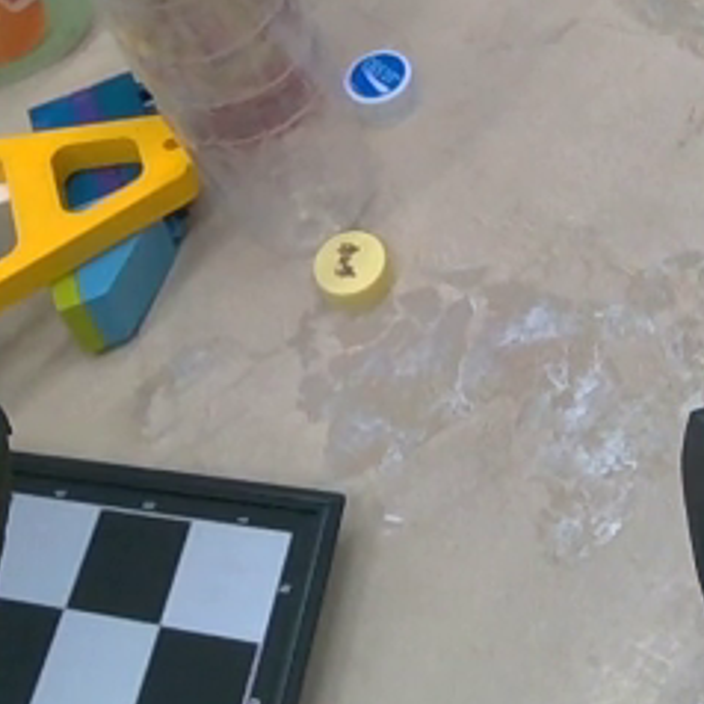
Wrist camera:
the yellow cap physical width: 3.0 cm
the chessboard or the yellow cap in front: The chessboard
